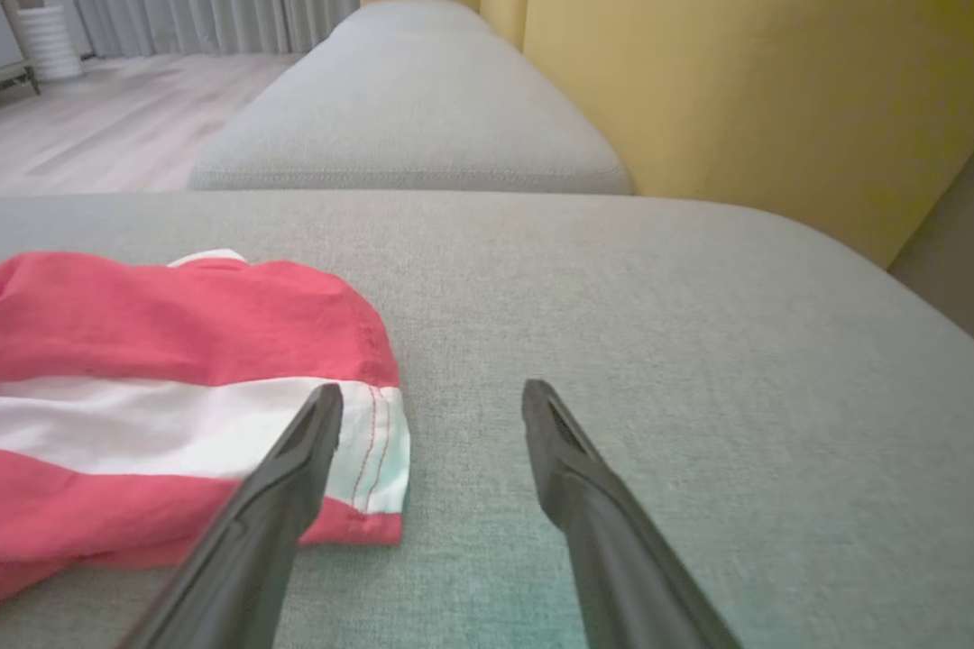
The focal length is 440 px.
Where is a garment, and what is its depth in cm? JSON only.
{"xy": [78, 388], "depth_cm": 13.5}
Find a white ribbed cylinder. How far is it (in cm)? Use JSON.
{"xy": [50, 48], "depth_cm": 242.4}
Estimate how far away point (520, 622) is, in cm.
12.8
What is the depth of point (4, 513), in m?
0.113
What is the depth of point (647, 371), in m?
0.199
